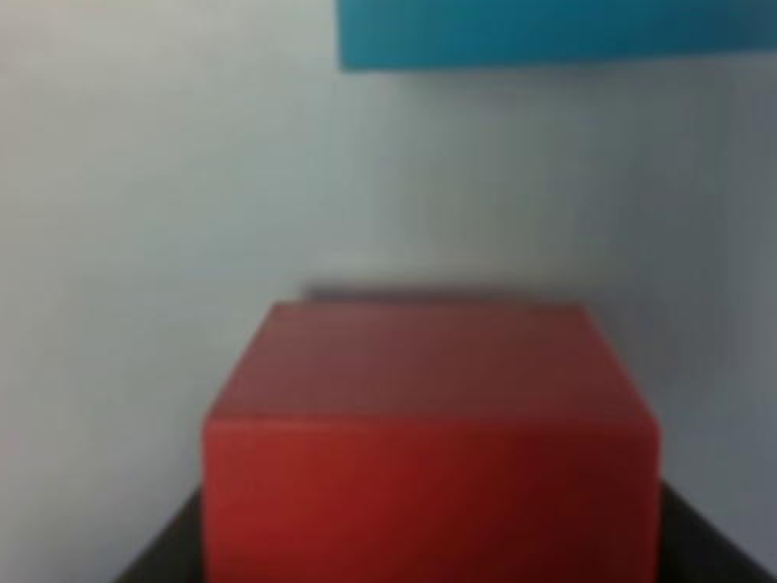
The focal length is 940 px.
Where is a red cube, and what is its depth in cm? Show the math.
Location: (430, 470)
Edge pixels: (205, 471), (658, 471)
Size in the image = 658 - 205 = 453 px
Real size: about 4.1 cm
Depth = focal length * real size / size in the image = 940 * 4.1 / 453 = 8.5 cm
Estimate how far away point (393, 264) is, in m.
0.114
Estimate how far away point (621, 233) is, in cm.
11.4
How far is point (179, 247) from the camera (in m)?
0.113
